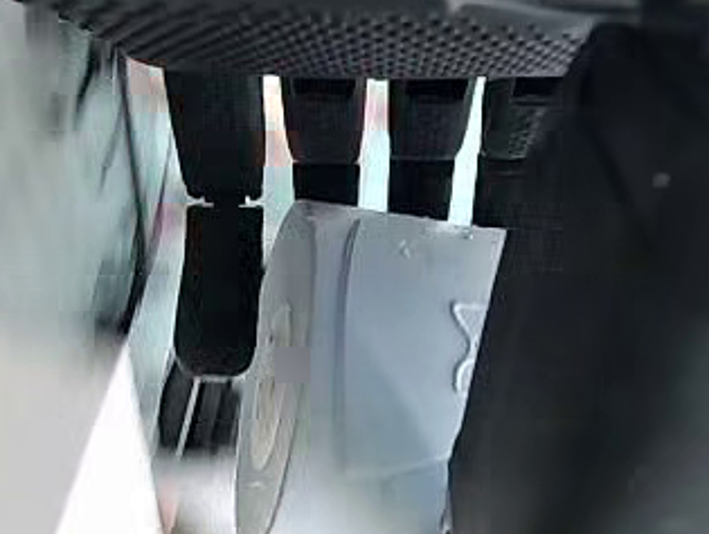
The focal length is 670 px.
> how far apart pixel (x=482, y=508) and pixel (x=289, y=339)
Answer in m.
Approx. 0.055 m
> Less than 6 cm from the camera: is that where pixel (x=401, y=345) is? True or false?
False
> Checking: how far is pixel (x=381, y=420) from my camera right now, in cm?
Approx. 10.2 cm
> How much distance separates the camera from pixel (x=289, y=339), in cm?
Approx. 11.3 cm
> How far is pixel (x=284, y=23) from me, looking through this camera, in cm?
Approx. 7.8 cm
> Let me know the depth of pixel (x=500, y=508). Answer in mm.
Approx. 62 mm
